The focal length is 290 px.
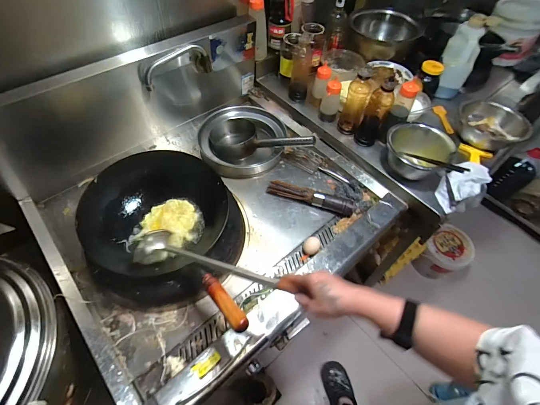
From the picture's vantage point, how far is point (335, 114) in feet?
3.282

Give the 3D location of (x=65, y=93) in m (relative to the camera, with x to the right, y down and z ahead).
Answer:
(-0.731, -0.388, 1.047)

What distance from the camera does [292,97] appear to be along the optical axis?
3.592 ft

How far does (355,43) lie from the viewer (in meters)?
1.143

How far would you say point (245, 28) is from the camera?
94.6 cm

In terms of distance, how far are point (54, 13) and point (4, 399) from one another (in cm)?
117.0

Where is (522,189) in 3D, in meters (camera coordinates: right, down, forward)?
(1.305, -0.069, 1.518)

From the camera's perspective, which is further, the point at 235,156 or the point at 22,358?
the point at 235,156

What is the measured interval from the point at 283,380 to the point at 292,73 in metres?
1.283

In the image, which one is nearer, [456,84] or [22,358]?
[22,358]

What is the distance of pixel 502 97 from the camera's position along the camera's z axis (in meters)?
1.138

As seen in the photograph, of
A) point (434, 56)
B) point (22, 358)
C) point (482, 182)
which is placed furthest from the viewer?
point (434, 56)

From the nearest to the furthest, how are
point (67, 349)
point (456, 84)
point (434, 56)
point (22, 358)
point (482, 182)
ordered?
point (22, 358), point (67, 349), point (482, 182), point (456, 84), point (434, 56)

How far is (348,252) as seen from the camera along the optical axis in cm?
79.4

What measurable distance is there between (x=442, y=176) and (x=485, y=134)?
209 millimetres

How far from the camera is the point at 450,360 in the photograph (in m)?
0.364

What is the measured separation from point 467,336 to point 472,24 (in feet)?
3.305

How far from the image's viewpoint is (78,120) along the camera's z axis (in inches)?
43.28

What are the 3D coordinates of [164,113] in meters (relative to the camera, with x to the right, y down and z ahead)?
(-0.450, -0.379, 1.251)

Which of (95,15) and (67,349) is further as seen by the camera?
(95,15)

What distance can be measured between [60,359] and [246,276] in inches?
18.88

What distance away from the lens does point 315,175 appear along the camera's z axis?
0.986m

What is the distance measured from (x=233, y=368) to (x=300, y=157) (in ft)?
2.162
